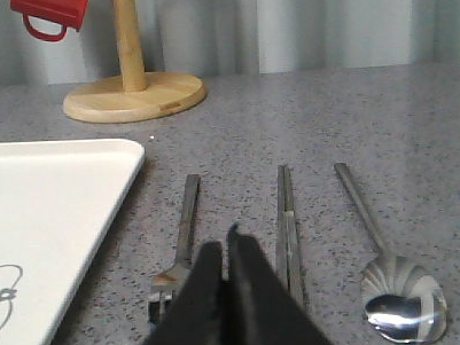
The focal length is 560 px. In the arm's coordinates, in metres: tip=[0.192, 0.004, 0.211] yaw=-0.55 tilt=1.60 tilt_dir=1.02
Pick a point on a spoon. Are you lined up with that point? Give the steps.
Spoon: pixel (404, 300)
Where the gripper would land if lowered vertically: below the picture
Error right in the picture ~ 0.070 m
Error up in the picture ~ 0.113 m
Picture right, in the arm's axes = (cos(yaw), sin(yaw)) = (cos(-0.55), sin(-0.55)) = (0.853, -0.523)
Picture up, in the arm's axes = (-sin(yaw), cos(yaw)) = (0.523, 0.853)
Move = error right * picture right + error up * picture up = 0.070 * (0.853, -0.523) + 0.113 * (0.523, 0.853) = (0.119, 0.060) m
Target = tip + move = (0.192, 0.004) + (0.119, 0.060) = (0.311, 0.064) m
Length of the move = sqrt(0.119**2 + 0.060**2) = 0.133 m
Lined up (within 0.02 m)? 0.133 >= 0.02, so no
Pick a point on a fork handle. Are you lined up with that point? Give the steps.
Fork handle: pixel (182, 257)
Where the gripper would land if lowered vertically: below the picture
Error right in the picture ~ -0.034 m
Error up in the picture ~ 0.172 m
Picture right, in the arm's axes = (cos(yaw), sin(yaw)) = (cos(-0.55), sin(-0.55)) = (0.853, -0.523)
Picture up, in the arm's axes = (-sin(yaw), cos(yaw)) = (0.523, 0.853)
Move = error right * picture right + error up * picture up = -0.034 * (0.853, -0.523) + 0.172 * (0.523, 0.853) = (0.061, 0.164) m
Target = tip + move = (0.192, 0.004) + (0.061, 0.164) = (0.253, 0.168) m
Length of the move = sqrt(0.061**2 + 0.164**2) = 0.175 m
Lined up (within 0.02 m)? 0.175 >= 0.02, so no
